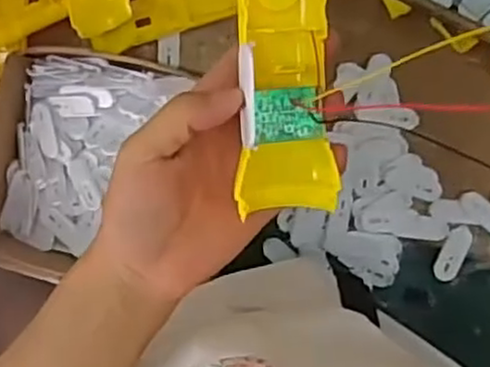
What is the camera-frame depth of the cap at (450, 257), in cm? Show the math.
Opposite edges: (466, 225), (440, 281)
True span across the view: about 5.3 cm
Span in the image = sqrt((466 - 440)^2 + (281 - 225)^2) = 62 px
Focal length: about 700 px
Depth = focal length * true span / span in the image = 700 * 5.3 / 62 = 59.8 cm
